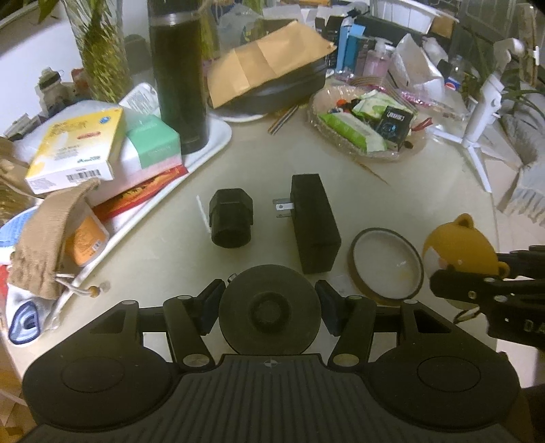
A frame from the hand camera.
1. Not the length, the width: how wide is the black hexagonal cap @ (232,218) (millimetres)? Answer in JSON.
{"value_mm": 43}
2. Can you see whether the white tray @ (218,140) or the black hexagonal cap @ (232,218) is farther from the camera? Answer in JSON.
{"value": "white tray"}
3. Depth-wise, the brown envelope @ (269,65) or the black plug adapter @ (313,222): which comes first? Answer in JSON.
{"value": "black plug adapter"}
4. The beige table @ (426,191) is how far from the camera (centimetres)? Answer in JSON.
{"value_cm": 32.7}
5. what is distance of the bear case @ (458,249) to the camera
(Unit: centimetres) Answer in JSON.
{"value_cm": 13.2}
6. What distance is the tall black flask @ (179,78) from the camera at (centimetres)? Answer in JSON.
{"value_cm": 25.6}
